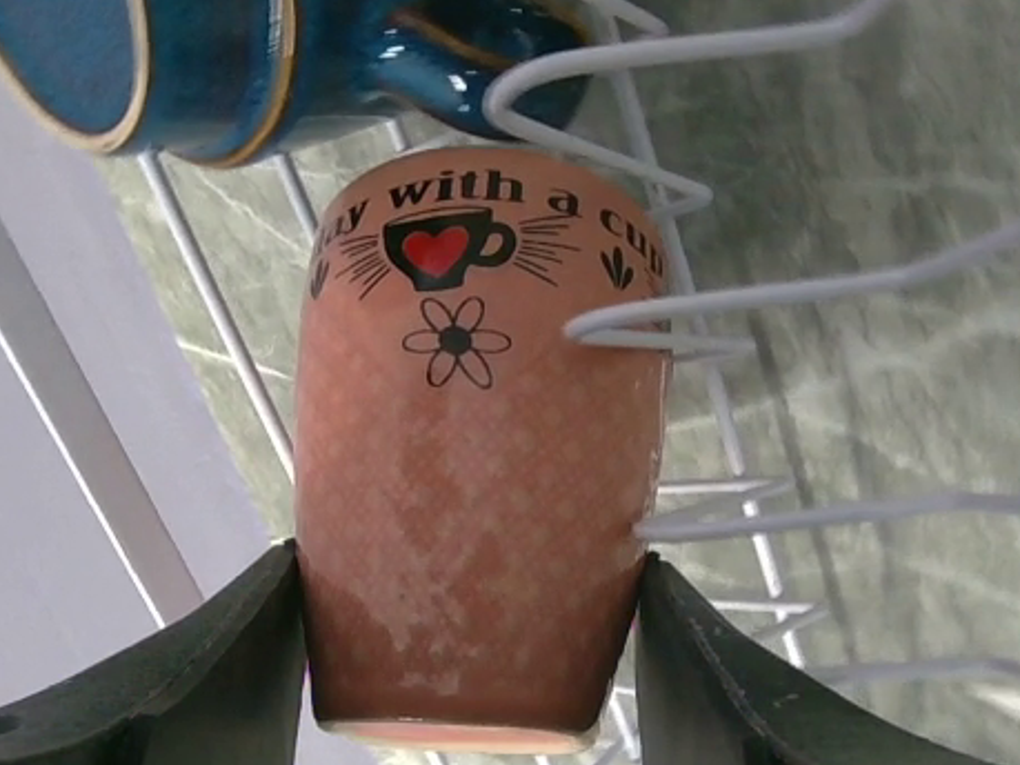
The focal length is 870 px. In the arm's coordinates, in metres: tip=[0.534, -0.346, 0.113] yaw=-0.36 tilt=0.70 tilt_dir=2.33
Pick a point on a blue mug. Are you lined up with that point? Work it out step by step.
Blue mug: pixel (165, 25)
Going straight down, the gripper lands at: (721, 382)
Offset right in the image ≈ -0.042 m
Offset up in the image ≈ 0.084 m
Image right, in the arm's axes = (cos(yaw), sin(yaw)) = (cos(-0.36), sin(-0.36)) = (0.936, -0.352)
Image up, in the arm's axes = (-sin(yaw), cos(yaw)) = (0.352, 0.936)
Move = offset right * image right + offset up * image up = -0.042 * (0.936, -0.352) + 0.084 * (0.352, 0.936) = (-0.010, 0.093) m
New position = tip + move = (0.534, -0.346) + (-0.010, 0.093) = (0.524, -0.253) m
Distance to move = sqrt((-0.010)^2 + 0.093^2) = 0.094 m
Lined up (within 0.02 m)? 0.094 >= 0.02, so no
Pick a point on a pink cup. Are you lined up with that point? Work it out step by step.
Pink cup: pixel (476, 537)
Going straight down, the gripper lands at: (721, 382)
Offset right in the image ≈ 0.012 m (measured in the arm's xy plane; from this camera angle, the point appears left of the landing spot)
Offset up in the image ≈ 0.024 m (measured in the arm's xy plane; from this camera angle, the point appears below the landing spot)
Image right, in the arm's axes = (cos(yaw), sin(yaw)) = (cos(-0.36), sin(-0.36)) = (0.936, -0.352)
Image up, in the arm's axes = (-sin(yaw), cos(yaw)) = (0.352, 0.936)
Move = offset right * image right + offset up * image up = 0.012 * (0.936, -0.352) + 0.024 * (0.352, 0.936) = (0.020, 0.018) m
New position = tip + move = (0.534, -0.346) + (0.020, 0.018) = (0.554, -0.328) m
Distance to move = sqrt(0.020^2 + 0.018^2) = 0.027 m
Lined up (within 0.02 m)? 0.027 >= 0.02, so no
